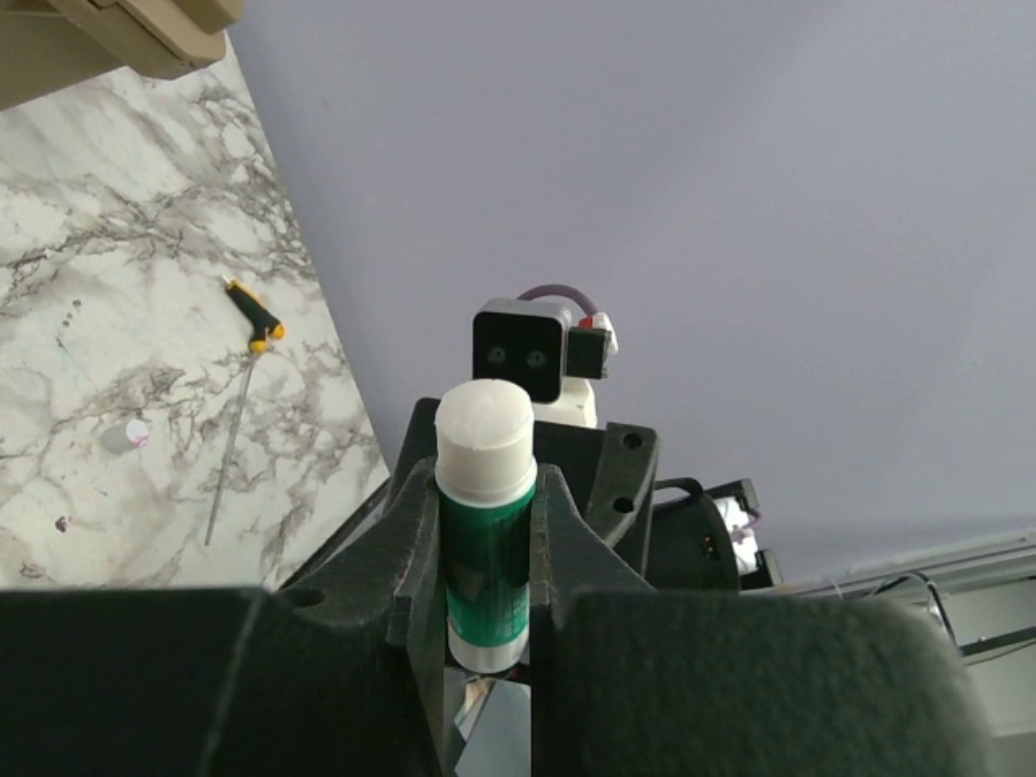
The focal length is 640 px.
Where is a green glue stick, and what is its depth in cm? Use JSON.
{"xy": [483, 416], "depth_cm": 11.1}
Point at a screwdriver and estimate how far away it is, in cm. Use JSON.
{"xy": [264, 322], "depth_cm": 63.9}
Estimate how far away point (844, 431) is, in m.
0.775
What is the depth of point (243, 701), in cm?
3.1
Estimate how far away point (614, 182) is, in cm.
75.2
